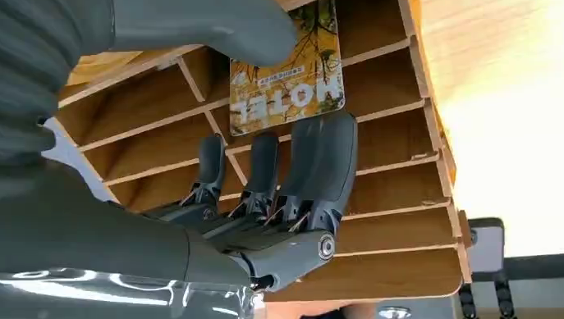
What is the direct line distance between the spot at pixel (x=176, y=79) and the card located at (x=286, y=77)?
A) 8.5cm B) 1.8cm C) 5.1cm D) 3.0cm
A) 8.5cm
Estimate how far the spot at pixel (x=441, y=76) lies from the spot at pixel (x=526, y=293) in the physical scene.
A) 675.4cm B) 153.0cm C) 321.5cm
C) 321.5cm
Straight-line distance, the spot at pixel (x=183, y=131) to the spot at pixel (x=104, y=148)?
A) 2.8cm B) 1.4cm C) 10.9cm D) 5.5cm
D) 5.5cm
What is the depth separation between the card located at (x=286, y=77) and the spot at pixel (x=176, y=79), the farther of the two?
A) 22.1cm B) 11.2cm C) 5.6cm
C) 5.6cm
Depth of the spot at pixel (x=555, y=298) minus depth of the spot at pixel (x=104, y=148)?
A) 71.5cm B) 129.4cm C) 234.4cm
C) 234.4cm
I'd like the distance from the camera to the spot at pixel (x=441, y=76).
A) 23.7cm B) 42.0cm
A) 23.7cm
